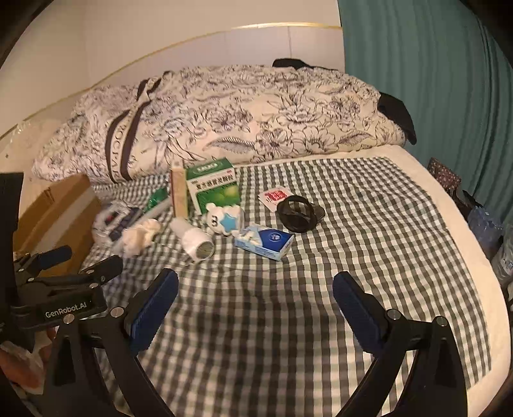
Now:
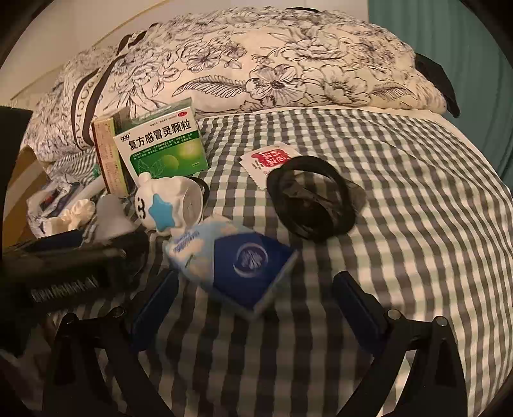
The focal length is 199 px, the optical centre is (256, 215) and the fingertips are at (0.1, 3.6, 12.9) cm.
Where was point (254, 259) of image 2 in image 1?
[276, 236]
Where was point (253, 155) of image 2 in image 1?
[265, 194]
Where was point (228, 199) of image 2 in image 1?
[256, 217]
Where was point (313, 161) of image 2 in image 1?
[298, 197]
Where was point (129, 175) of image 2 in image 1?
[192, 204]
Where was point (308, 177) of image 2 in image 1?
[296, 205]
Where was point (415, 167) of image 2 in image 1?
[358, 193]
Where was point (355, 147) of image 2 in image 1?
[322, 185]
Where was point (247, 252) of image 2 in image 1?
[273, 235]
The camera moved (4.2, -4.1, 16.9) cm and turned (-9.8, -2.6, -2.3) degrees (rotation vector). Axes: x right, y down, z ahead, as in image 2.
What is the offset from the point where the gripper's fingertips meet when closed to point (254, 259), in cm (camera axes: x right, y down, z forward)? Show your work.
Same point in image 1: (276, 236)
Lens distortion: small
Without the rotation = (276, 236) rotated by (9.8, 2.6, 2.3) degrees = (285, 203)
Disparity in y = 203 − 259 = -56 px
Pixels from centre = 203 − 215 = -12 px
Depth = (focal length × move down − pixels from centre × move ahead) ÷ disparity = (199 × (-4.1) − (-12) × 16.9) ÷ (-56) = (-815.9 − (-202.8)) ÷ (-56) = -613.1 ÷ (-56) = 10.9 cm
Right of the camera = (x − centre x) × depth ÷ focal length = (254 − 256) × 10.9 ÷ 199 = -0.1 cm
Down from the camera = (y − centre y) × depth ÷ focal length = (259 − 215) × 10.9 ÷ 199 = 2.4 cm
From the fingertips = (right, down, depth) − fingertips = (-0.1, 2.4, 10.9) − (0.1, 3.6, 12.9) = (-0.2, -1.2, -2.0) cm
Between the fingers? maybe
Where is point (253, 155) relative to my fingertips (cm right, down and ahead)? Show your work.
Same point in image 1: (265, 194)
Lens distortion: small
Without the rotation = (265, 194) rotated by (9.8, 2.6, 2.3) degrees = (276, 159)
Disparity in x = 276 − 253 = 23 px
Pixels from centre = 276 − 256 = 20 px
Depth = (focal length × move right − pixels from centre × move ahead) ÷ disparity = (199 × 4.2 − 20 × 16.9) ÷ 23 = (835.8 − 338) ÷ 23 = 497.8 ÷ 23 = 21.6 cm
Right of the camera ≈ -0.4 cm
Down from the camera ≈ -6.8 cm
From the fingertips = (right, down, depth) − fingertips = (-0.4, -6.8, 21.6) − (0.1, 3.6, 12.9) = (-0.5, -10.4, 8.7) cm
Between the fingers? no
